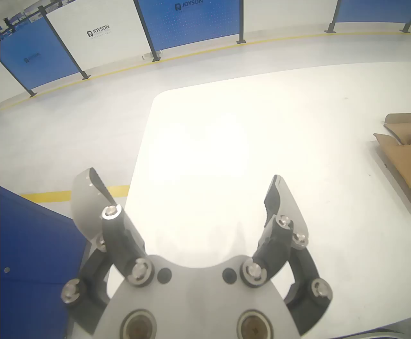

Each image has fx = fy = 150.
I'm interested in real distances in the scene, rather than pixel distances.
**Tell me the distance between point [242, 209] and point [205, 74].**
A string stretched from point [242, 209] to point [205, 74] would measure 2.24 metres.

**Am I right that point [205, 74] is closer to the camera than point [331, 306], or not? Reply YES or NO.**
NO

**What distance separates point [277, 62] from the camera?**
The camera sees point [277, 62] at a depth of 1.91 metres.

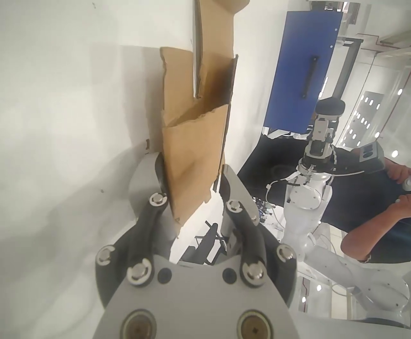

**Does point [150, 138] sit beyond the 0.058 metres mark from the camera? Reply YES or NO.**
YES

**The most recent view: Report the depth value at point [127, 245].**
Measured from the camera, point [127, 245] is 0.07 metres away.

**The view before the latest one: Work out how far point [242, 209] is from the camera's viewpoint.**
The depth of point [242, 209] is 0.25 metres.

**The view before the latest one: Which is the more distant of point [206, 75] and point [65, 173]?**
Of point [206, 75] and point [65, 173], the more distant from the viewpoint is point [206, 75].

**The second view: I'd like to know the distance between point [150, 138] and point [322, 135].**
distance from point [150, 138] to point [322, 135] is roughly 0.35 metres

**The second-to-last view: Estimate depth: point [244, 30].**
Seen from the camera, point [244, 30] lies at a depth of 2.40 metres.

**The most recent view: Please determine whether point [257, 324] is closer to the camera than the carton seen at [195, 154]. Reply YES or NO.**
YES

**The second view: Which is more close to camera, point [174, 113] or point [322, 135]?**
Comparing point [174, 113] with point [322, 135], the nearer to the camera is point [174, 113].

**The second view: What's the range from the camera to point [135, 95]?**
Point [135, 95] lies at roughly 0.09 metres from the camera.

